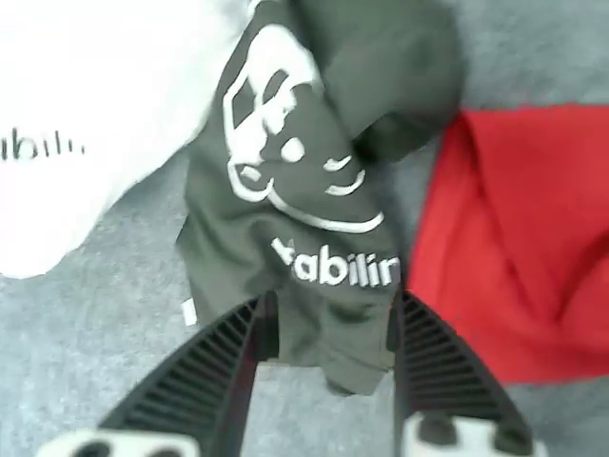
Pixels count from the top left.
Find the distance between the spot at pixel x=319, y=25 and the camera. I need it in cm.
21.0 cm

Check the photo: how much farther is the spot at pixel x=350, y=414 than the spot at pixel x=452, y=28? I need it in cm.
6.0 cm

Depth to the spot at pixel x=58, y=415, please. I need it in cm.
28.7 cm

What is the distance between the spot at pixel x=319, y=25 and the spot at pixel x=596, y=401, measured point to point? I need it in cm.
27.4 cm

